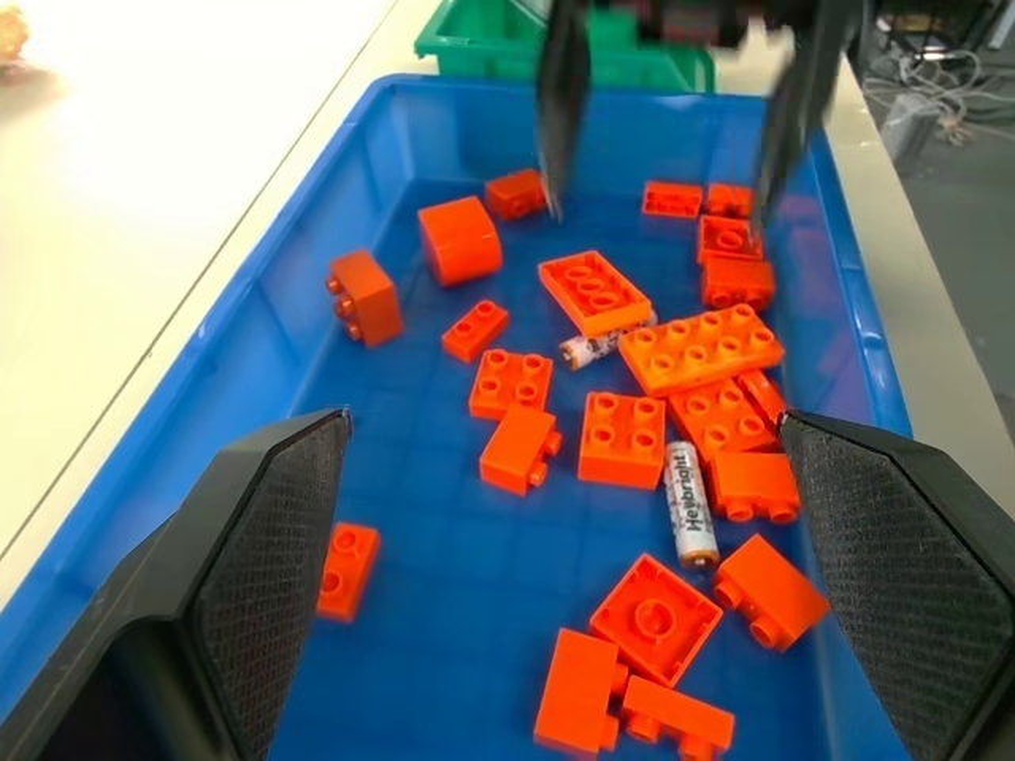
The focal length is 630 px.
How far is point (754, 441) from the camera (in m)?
0.234
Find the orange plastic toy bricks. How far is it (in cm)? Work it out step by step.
Pixel: (624, 438)
Edges: (617, 484), (629, 397)
Size in pixels = sqrt((629 - 617)^2 + (484 - 397)^2) = 88 px
True size: about 3.3 cm
Distance from the camera = focal length * true size / size in pixels = 630 * 3.3 / 88 = 23.6 cm
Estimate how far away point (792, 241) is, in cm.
27.7
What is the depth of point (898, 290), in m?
0.305
